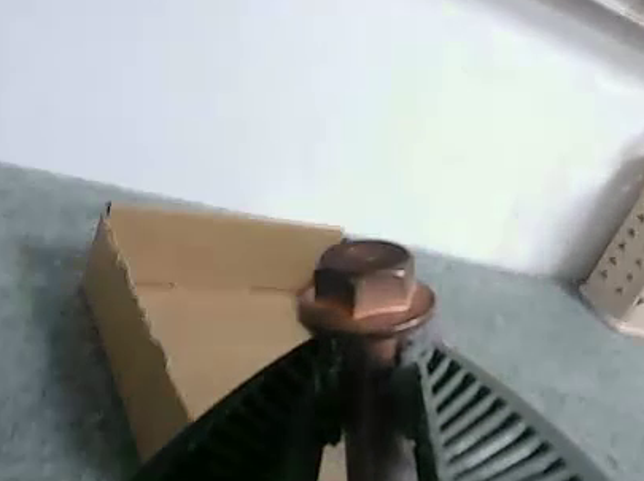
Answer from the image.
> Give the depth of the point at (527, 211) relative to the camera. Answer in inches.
Roughly 25 inches from the viewpoint.
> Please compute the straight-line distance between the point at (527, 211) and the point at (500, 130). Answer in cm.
Close to 9 centimetres.
